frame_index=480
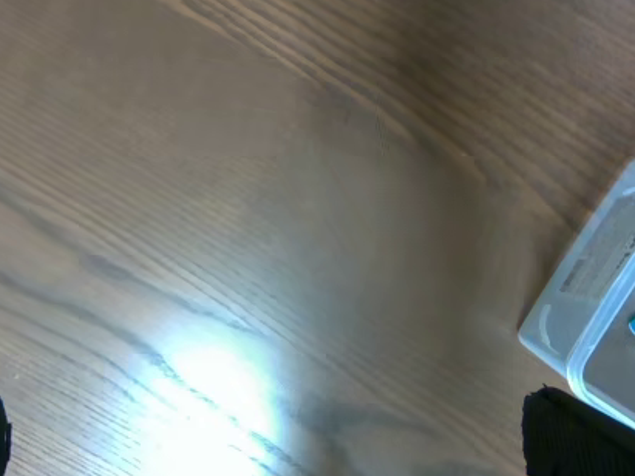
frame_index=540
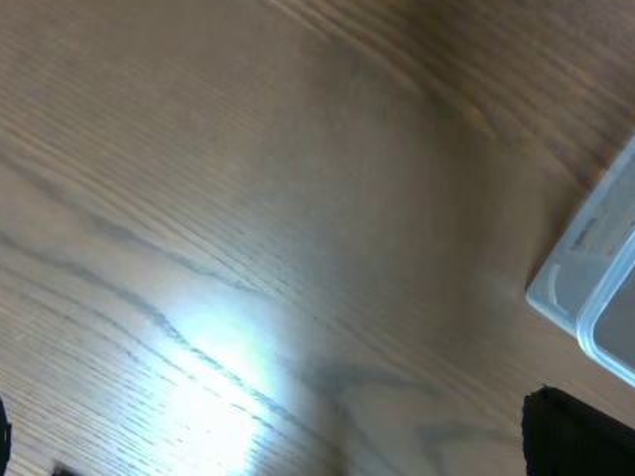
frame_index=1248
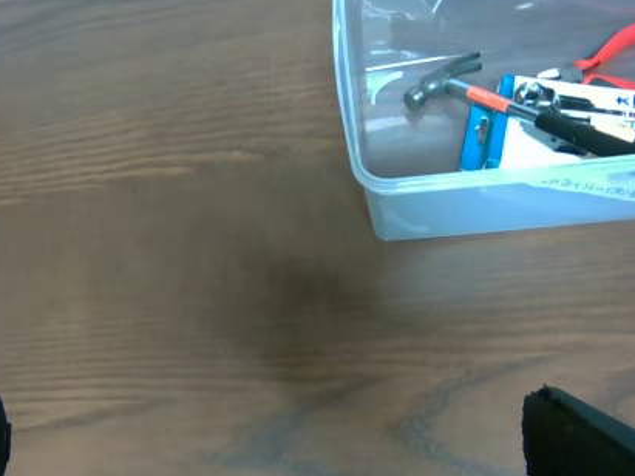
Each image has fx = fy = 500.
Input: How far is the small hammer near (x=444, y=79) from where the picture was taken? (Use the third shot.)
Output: 0.404 m
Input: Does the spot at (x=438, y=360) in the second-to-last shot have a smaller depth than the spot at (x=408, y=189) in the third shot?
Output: no
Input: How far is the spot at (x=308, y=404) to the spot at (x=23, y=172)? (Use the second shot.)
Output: 0.274 m
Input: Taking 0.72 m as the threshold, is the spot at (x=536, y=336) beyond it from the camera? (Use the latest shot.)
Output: no
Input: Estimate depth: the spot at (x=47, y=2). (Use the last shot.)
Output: 0.524 m
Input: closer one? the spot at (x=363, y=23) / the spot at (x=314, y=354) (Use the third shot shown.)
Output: the spot at (x=314, y=354)
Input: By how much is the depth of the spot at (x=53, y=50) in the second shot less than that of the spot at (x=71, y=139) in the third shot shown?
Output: 0.091 m
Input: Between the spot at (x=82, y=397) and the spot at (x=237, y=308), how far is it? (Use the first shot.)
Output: 0.138 m
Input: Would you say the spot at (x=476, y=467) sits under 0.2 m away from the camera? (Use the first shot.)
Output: no
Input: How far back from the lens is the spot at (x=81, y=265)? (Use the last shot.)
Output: 0.382 m
